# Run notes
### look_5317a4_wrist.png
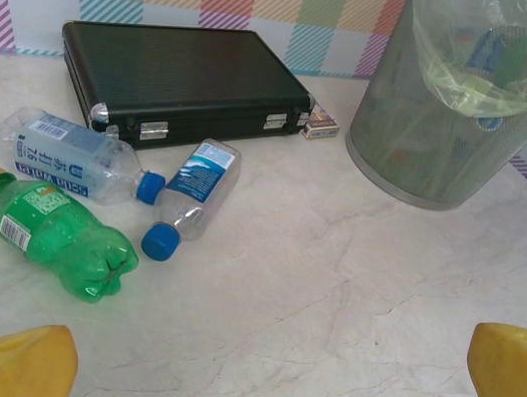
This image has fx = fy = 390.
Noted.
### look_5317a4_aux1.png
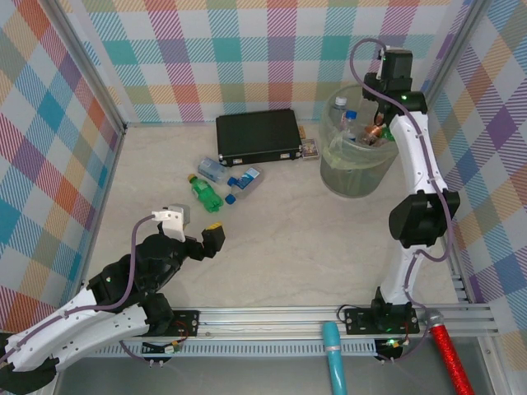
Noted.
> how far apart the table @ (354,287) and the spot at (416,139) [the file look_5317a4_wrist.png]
205 millimeters.
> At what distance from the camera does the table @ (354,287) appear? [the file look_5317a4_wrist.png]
426 millimeters.
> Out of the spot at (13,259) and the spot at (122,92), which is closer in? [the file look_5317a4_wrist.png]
The spot at (13,259).
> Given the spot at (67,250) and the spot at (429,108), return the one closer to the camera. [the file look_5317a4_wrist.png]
The spot at (67,250).
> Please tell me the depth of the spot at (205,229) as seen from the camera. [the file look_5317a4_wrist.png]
413 millimeters.
